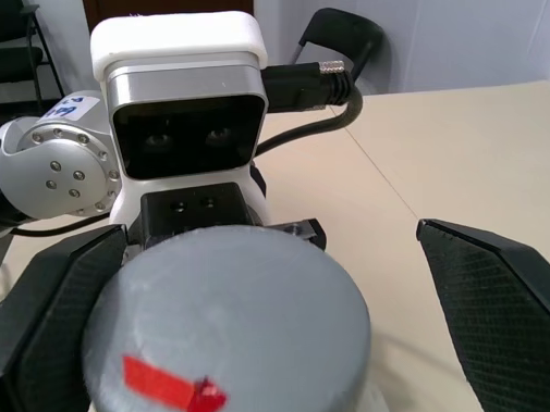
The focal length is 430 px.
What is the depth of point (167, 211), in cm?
13.7
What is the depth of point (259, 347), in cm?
6.8
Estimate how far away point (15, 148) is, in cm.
22.5
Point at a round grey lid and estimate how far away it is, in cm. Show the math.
Location: (249, 309)
Edge pixels: (84, 344), (369, 342)
Apparent size = √((369 - 84)² + (344 - 342)²) = 285 px
Physical size ≈ 4.8 cm
Depth = focal length · physical size / apparent size = 430 · 4.8 / 285 = 7.2 cm
